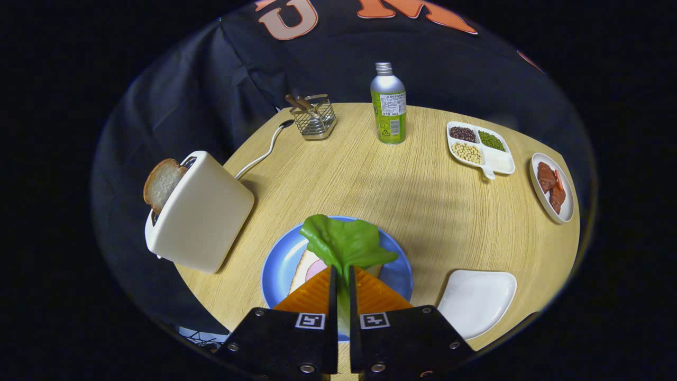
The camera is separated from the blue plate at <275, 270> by 23 cm.
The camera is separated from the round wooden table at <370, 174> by 32 cm.
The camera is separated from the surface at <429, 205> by 25 cm.
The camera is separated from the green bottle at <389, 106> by 26 cm.
